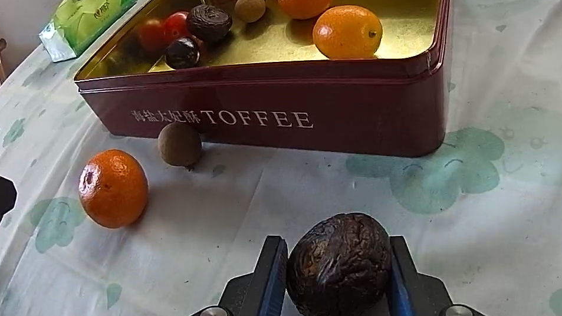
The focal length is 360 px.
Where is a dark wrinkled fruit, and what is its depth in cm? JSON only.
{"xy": [339, 265], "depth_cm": 9.6}
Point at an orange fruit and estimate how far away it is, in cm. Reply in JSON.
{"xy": [114, 183], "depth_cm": 15.3}
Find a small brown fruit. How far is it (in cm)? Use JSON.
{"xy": [179, 143], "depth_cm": 17.6}
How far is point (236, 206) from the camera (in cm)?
16.2
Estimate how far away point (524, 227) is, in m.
0.12
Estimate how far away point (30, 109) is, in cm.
32.9
